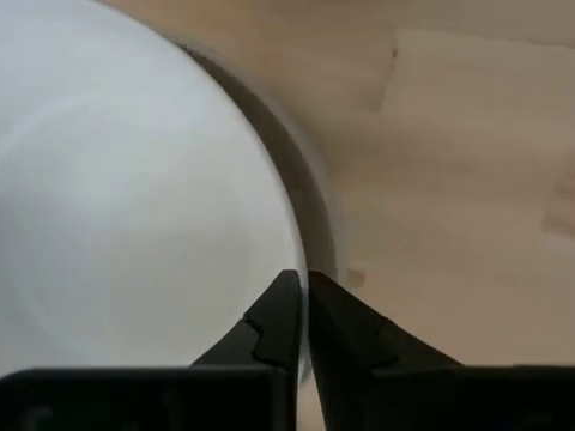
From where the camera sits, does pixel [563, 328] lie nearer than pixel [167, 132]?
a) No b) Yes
a) No

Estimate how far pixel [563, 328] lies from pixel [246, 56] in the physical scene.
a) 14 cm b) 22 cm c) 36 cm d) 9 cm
b) 22 cm

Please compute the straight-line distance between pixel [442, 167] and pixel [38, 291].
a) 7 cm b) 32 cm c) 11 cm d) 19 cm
d) 19 cm

